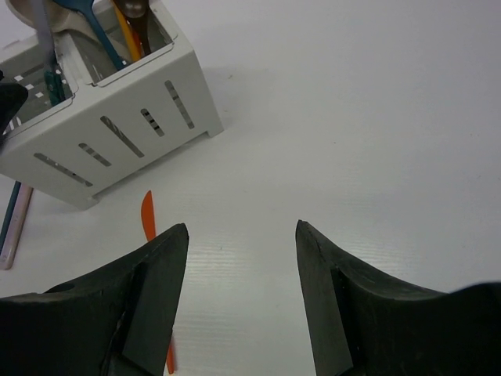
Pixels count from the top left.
1. Quick one: lateral offset from the jaws to the blue spoon at pixel (89, 15)?
Options: 133 millimetres to the right | 133 millimetres to the left
133 millimetres to the left
2. How far is the fingertip position from the orange utensil at pixel (146, 207)?
Options: 230 millimetres | 356 millimetres
230 millimetres
3. Project the fingertip-to-blue spoon at pixel (89, 15) vector onto the approach axis: how long is it?
Options: 80 millimetres | 326 millimetres | 204 millimetres | 128 millimetres
204 millimetres
4. Is the beige spoon at pixel (63, 19) positioned less than 100 millimetres from the arm's fingertips?
Options: No | Yes
No
